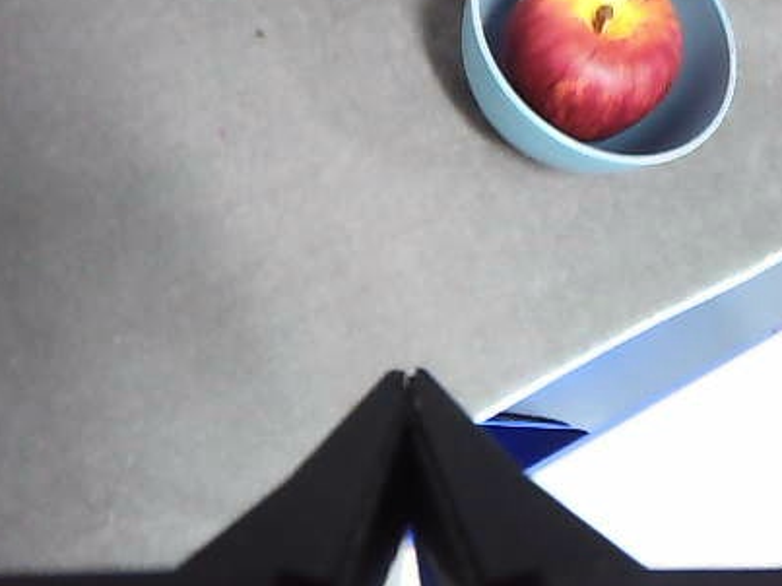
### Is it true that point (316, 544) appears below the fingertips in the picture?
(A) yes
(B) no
(A) yes

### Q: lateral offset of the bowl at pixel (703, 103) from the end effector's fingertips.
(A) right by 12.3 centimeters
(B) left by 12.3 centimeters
(A) right by 12.3 centimeters

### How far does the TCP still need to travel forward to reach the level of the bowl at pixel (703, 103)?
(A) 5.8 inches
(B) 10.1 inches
(B) 10.1 inches

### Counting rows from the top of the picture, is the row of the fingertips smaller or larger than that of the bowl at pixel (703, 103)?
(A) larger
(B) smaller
(A) larger

